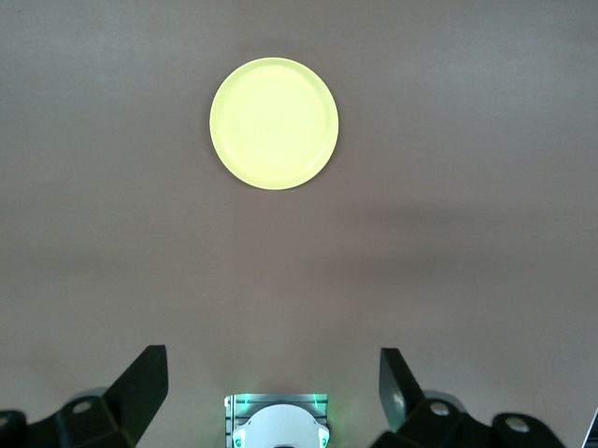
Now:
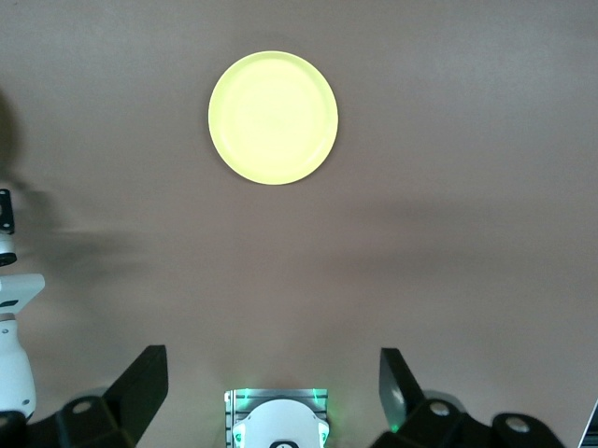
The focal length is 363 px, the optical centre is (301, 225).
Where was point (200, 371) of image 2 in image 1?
[200, 376]
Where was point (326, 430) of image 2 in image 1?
[326, 436]
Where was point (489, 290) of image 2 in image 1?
[489, 295]
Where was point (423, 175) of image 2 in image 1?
[423, 180]
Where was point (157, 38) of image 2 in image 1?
[159, 45]
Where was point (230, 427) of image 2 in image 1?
[230, 432]
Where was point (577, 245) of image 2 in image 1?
[577, 251]
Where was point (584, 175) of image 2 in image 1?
[583, 181]
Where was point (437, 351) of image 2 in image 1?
[438, 356]
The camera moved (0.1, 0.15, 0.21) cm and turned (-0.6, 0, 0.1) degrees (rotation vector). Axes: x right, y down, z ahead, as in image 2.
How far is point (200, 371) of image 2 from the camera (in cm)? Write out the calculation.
In image 1: (200, 376)
Lens distortion: small
With the camera's turn undone = (200, 376) rotated by (0.6, 0, -0.1) degrees = (201, 372)
Shift in x = 201 - 200 = 1 px, too small to triangulate
Depth by eye ≈ 65.3 cm
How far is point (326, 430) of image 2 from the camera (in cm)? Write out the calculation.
In image 1: (326, 436)
Lens distortion: small
With the camera's turn undone = (326, 436) rotated by (0.6, 0, -0.1) degrees = (326, 431)
Shift in y = 431 - 430 = 1 px, too small to triangulate
Depth by eye ≈ 69.2 cm
